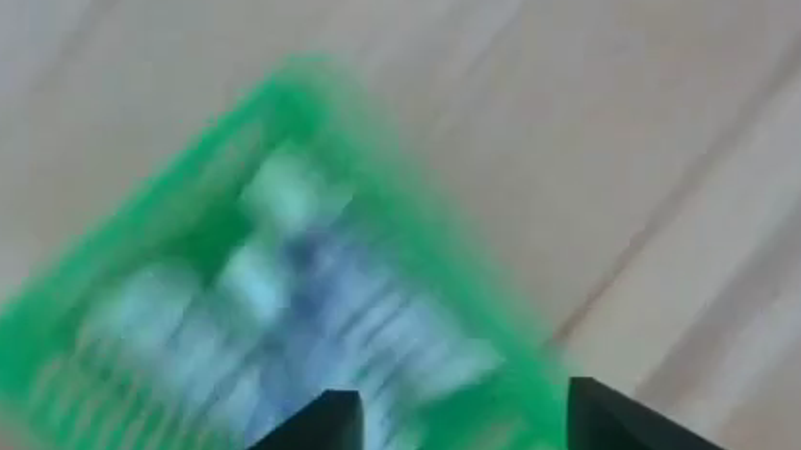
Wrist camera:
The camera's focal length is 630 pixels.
the white tubes at pixel (x=274, y=325) offset from gripper (L/R) (centimetres):
5.3 left
remaining stroke from the fingertips to the white tubes at pixel (x=274, y=325) (centimetres):
9.1
